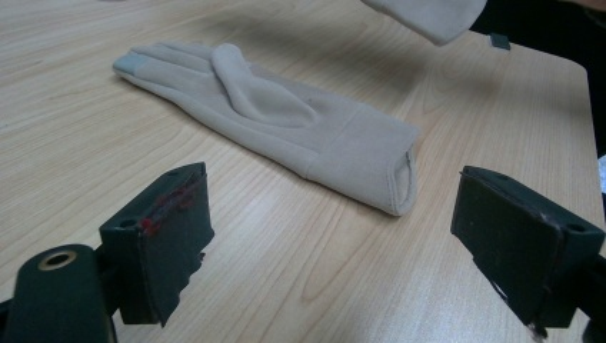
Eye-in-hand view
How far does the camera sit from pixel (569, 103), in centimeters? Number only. 29.4
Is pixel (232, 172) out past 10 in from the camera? no
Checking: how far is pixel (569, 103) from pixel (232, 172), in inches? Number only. 12.7
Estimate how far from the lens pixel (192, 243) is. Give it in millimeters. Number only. 86
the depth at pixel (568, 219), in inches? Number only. 2.6
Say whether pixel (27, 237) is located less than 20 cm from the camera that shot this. yes
